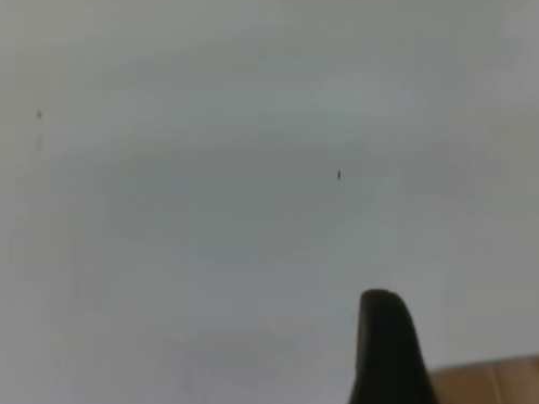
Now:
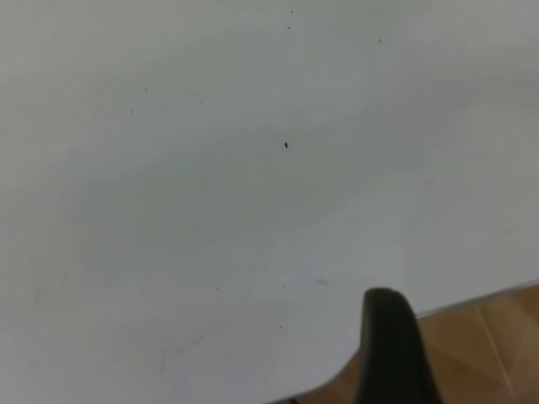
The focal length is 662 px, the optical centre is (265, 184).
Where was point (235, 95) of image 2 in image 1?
[295, 114]
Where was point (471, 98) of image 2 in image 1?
[530, 153]
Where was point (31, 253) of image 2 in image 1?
[76, 240]
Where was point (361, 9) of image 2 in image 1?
[432, 47]
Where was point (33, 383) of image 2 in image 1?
[59, 369]
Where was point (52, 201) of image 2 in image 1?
[103, 192]
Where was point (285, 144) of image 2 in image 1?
[337, 172]
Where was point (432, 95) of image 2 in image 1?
[491, 144]
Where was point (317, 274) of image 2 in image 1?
[351, 306]
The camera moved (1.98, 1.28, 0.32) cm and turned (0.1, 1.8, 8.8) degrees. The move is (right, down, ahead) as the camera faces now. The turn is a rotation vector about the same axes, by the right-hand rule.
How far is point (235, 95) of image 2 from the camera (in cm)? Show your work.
Match in image 1: (295, 114)
Lens distortion: small
Without the rotation = (295, 114) rotated by (-0.1, -1.8, -8.8) degrees = (263, 113)
Parallax in x = 263 - 235 = 28 px
Pixels from centre = 263 - 265 = -2 px
Depth = (focal length * move right - pixels from centre * move ahead) / parallax = (662 * 1.98 - (-2) * 0.32) / 28 = (1310.76 - (-0.64)) / 28 = 1311.4 / 28 = 46.8 cm
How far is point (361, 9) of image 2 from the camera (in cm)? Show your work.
Match in image 1: (432, 47)
Lens distortion: small
Without the rotation = (432, 47) rotated by (-0.1, -1.8, -8.8) degrees = (387, 27)
Parallax in x = 387 - 361 = 26 px
Pixels from centre = 387 - 265 = 122 px
Depth = (focal length * move right - pixels from centre * move ahead) / parallax = (662 * 1.98 - 122 * 0.32) / 26 = (1310.76 - 39.04) / 26 = 1271.72 / 26 = 48.9 cm
